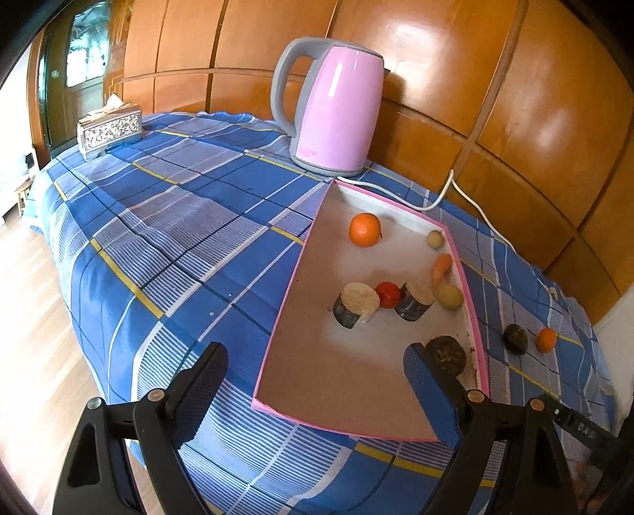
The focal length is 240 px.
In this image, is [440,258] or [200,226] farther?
[440,258]

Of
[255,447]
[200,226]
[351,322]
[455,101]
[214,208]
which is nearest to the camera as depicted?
[255,447]

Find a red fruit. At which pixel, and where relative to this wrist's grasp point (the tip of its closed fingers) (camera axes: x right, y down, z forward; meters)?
[388,294], offset (0.066, -0.018, 0.079)

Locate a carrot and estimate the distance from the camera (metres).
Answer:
[442, 267], 0.274 metres

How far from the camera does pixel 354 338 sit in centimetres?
19.5

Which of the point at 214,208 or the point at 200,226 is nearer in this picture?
the point at 200,226

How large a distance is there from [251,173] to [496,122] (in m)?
0.512

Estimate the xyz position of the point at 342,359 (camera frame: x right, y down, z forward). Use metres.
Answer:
(0.021, 0.065, 0.180)

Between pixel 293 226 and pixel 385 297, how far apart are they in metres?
0.136

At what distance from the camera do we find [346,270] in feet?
0.808

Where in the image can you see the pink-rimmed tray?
(285, 313)

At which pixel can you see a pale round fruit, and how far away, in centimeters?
(449, 295), 24.1 centimeters

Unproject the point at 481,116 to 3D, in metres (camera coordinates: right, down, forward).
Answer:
(0.354, -0.336, 0.341)

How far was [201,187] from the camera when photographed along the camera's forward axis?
0.306 m

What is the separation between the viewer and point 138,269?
0.188 m

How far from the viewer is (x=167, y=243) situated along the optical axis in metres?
0.218

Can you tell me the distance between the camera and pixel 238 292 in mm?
200

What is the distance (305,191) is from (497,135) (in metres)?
0.439

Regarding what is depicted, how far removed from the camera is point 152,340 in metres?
0.156

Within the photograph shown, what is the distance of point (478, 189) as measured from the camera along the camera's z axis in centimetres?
44.2

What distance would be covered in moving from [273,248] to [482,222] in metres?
0.466
